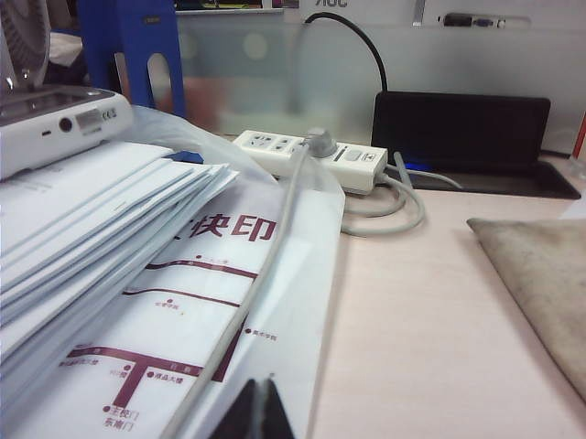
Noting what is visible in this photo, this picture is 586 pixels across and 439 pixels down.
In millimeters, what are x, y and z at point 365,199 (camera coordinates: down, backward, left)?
(-24, -472, -74)

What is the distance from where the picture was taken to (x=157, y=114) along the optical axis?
48.9 cm

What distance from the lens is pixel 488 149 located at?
56.9cm

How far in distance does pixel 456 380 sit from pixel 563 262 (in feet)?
0.507

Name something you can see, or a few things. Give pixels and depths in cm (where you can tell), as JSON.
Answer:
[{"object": "printed plastic sleeve", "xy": [211, 312], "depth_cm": 27.4}, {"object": "grey cable", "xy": [266, 265]}, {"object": "white power strip", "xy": [311, 158], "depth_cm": 46.6}]

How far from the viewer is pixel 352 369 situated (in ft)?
0.897

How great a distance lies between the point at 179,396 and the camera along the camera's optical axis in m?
0.224

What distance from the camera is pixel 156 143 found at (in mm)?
475

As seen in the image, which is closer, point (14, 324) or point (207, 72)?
point (14, 324)

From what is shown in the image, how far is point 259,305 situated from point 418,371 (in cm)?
11.4

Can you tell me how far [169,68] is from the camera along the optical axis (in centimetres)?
56.2

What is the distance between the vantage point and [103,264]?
0.266 meters

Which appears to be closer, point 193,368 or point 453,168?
point 193,368

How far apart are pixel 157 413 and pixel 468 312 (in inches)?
9.07

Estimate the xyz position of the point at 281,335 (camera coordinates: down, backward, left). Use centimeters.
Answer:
(7.5, -27.3, 1.3)

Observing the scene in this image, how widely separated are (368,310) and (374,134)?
0.331 metres

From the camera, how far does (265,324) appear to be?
0.904ft

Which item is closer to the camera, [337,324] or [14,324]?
[14,324]
